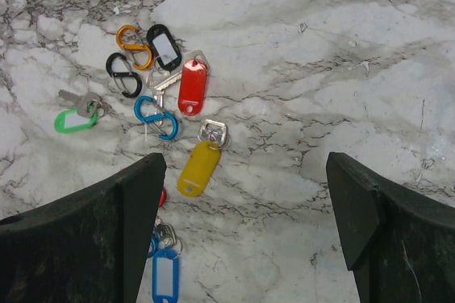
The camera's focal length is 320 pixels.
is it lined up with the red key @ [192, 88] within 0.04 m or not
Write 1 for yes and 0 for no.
0
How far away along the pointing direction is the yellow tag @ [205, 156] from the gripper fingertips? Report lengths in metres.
0.059
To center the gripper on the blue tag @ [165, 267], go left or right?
left
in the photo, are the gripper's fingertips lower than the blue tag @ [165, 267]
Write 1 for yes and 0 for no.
0
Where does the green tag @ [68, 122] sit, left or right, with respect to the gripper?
left
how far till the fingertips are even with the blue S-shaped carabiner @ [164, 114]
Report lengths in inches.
3.8
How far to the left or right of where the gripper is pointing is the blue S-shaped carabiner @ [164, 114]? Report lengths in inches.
2.9 to the left
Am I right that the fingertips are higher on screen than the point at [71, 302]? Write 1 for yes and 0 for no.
1
